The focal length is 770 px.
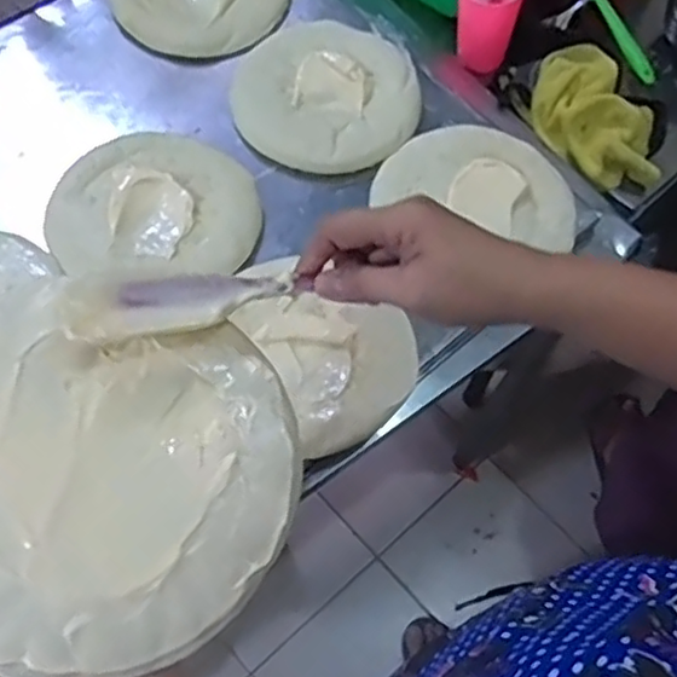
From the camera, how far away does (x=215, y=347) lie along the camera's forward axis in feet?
1.348

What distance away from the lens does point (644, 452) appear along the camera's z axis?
1.145 m

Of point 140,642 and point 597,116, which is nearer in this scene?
point 140,642

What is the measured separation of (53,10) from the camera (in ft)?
2.994

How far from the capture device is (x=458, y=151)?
80.3 cm

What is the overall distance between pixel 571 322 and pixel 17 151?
64.5cm

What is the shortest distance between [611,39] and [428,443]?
843 mm

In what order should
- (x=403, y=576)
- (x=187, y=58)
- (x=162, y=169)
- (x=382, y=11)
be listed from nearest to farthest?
(x=162, y=169), (x=187, y=58), (x=382, y=11), (x=403, y=576)

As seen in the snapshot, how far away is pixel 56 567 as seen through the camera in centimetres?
36.5

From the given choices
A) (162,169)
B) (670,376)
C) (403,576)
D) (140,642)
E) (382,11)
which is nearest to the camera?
(140,642)

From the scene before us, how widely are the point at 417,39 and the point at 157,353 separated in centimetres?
71.9

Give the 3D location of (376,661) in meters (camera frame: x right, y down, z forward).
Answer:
(0.068, 0.579, 1.344)

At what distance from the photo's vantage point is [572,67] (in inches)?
36.17

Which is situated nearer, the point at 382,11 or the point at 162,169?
the point at 162,169

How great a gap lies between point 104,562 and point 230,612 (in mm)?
68

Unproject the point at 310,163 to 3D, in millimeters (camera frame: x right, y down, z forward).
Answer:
(-30, -181, 818)

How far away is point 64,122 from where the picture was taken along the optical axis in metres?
0.841

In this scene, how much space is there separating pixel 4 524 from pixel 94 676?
3.39 inches

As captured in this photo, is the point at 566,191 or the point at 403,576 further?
the point at 403,576

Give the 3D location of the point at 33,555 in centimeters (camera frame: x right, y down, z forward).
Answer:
(-14.7, 10.5, 36.6)

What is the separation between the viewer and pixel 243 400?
40.8 cm

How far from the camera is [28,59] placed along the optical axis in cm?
87.3

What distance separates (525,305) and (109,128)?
589 mm
